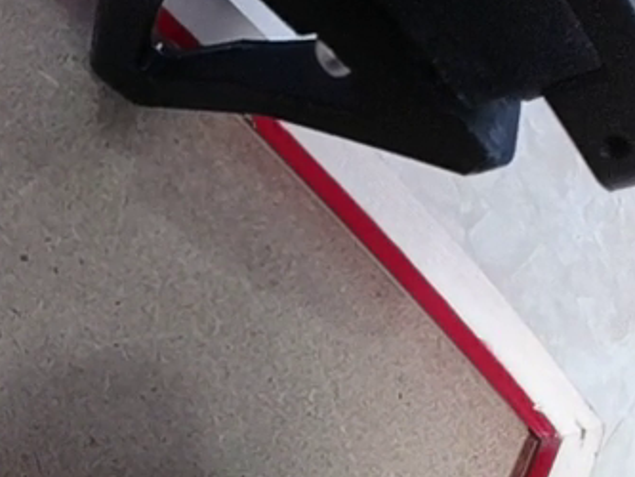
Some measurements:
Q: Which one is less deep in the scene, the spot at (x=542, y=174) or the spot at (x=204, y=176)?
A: the spot at (x=204, y=176)
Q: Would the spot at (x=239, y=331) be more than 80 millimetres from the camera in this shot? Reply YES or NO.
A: YES
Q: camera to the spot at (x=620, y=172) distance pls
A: 66 millimetres
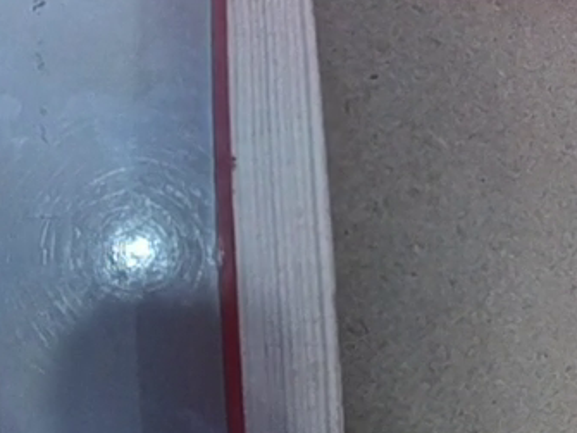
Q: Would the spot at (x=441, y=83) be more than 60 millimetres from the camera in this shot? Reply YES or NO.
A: YES
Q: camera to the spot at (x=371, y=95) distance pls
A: 111 millimetres
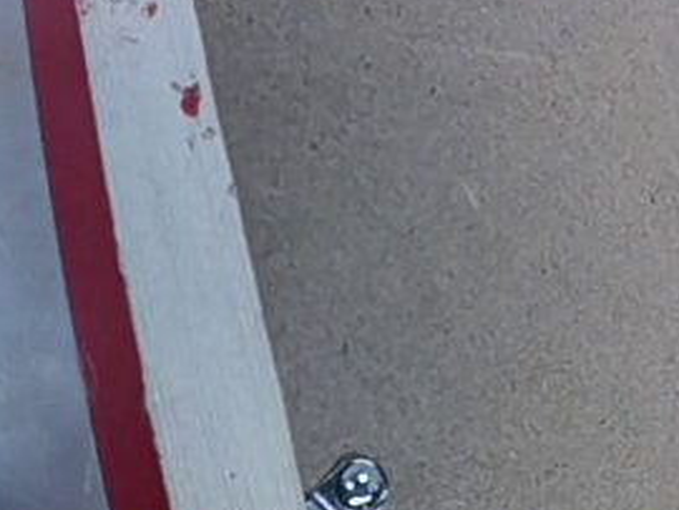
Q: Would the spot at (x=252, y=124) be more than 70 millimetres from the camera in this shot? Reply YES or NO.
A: YES
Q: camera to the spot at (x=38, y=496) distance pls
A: 95 millimetres
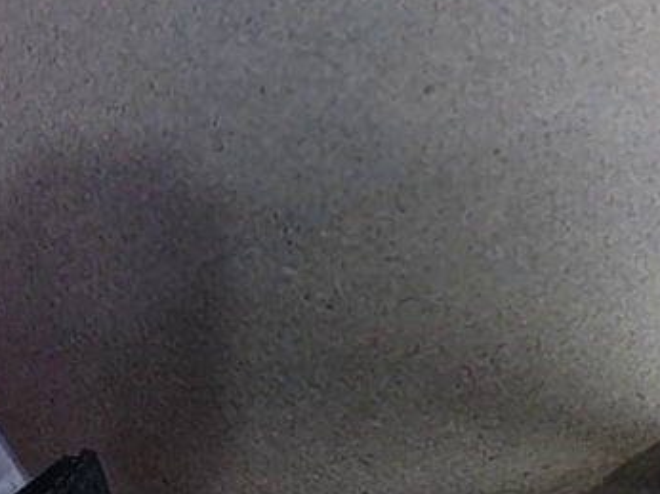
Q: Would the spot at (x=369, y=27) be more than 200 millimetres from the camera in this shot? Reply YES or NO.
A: NO
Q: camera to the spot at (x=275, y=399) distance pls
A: 100 millimetres
